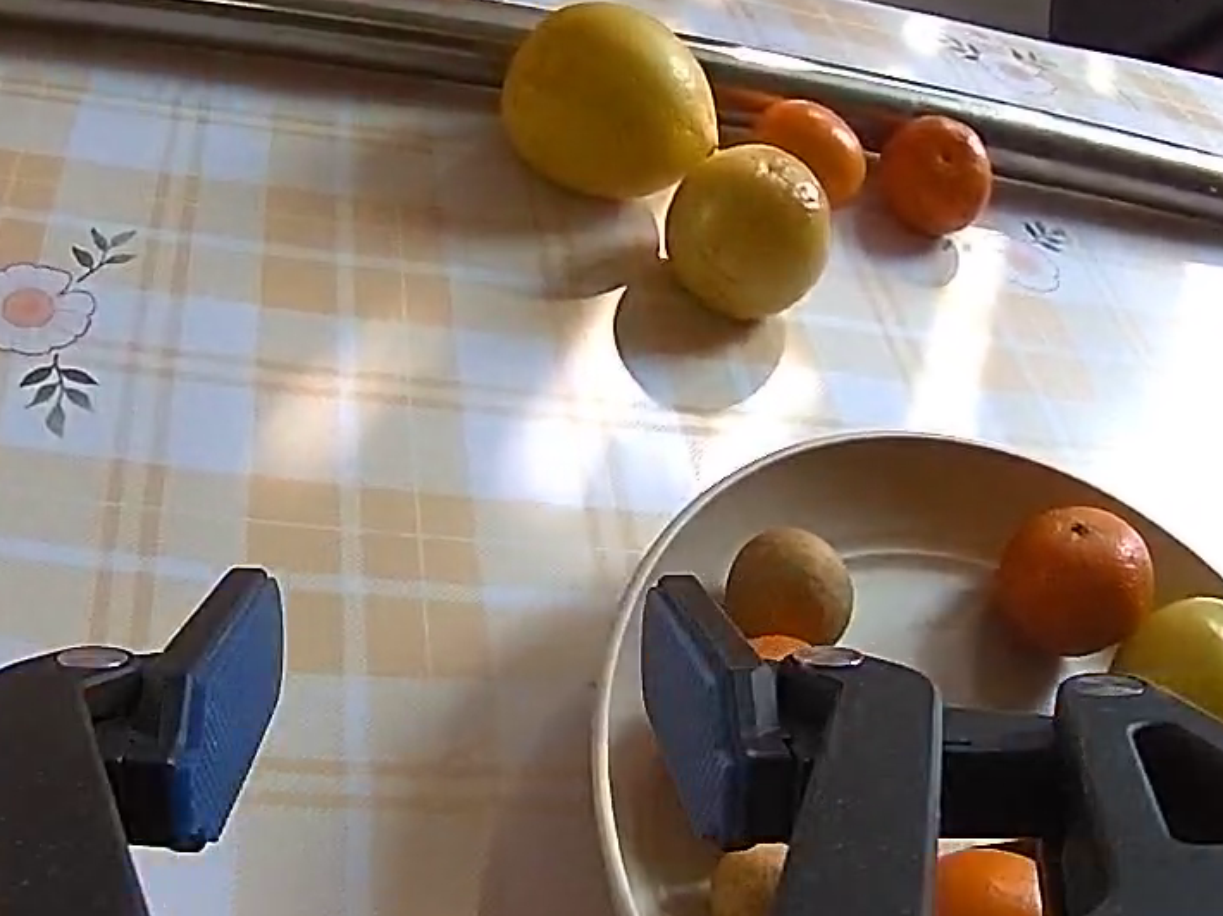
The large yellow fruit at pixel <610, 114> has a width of 5.6 centimetres.
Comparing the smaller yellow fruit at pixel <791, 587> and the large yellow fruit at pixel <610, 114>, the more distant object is the large yellow fruit.
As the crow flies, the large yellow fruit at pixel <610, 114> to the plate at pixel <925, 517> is 13.8 centimetres.
